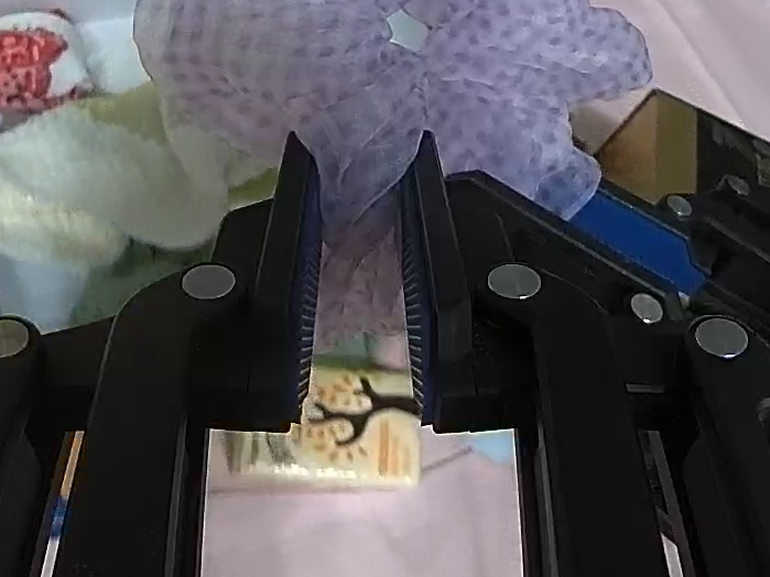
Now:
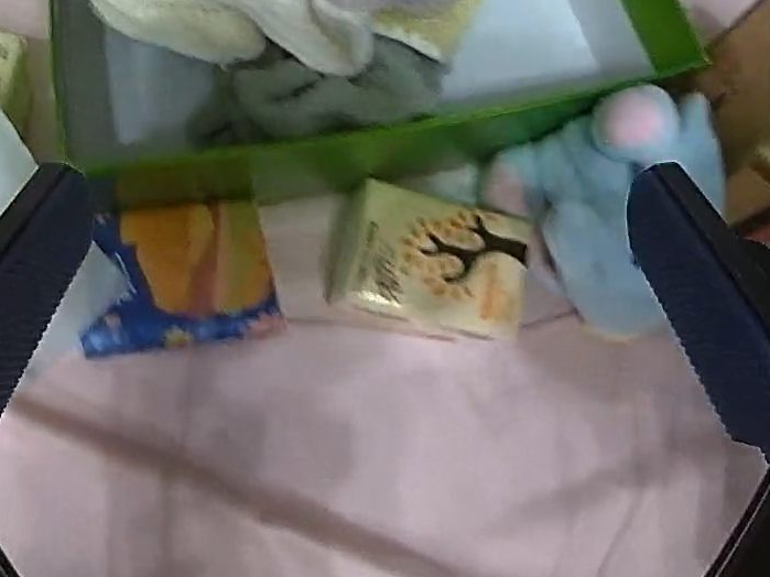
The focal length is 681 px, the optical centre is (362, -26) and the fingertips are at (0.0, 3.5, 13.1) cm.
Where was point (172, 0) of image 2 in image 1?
[33, 208]
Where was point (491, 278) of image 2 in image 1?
[385, 435]
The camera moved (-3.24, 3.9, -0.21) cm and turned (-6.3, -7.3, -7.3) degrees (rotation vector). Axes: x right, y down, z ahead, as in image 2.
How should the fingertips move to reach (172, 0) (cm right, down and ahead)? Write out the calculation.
In image 1: (33, 208)
Lens distortion: too large to triangulate
Depth by eye ≈ 25.0 cm
Right of the camera ≈ -7.2 cm
Down from the camera ≈ 1.0 cm
Offset = (right, down, depth) − fingertips = (-7.2, 1.0, 25.0) − (0.0, 3.5, 13.1) = (-7.2, -2.5, 11.9) cm
Between the fingers? no
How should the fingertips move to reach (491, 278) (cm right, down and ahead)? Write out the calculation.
In image 1: (385, 435)
Lens distortion: too large to triangulate
Depth by eye ≈ 24.2 cm
Right of the camera ≈ 5.0 cm
Down from the camera ≈ 11.8 cm
Offset = (right, down, depth) − fingertips = (5.0, 11.8, 24.2) − (0.0, 3.5, 13.1) = (5.0, 8.3, 11.1) cm
Between the fingers? no
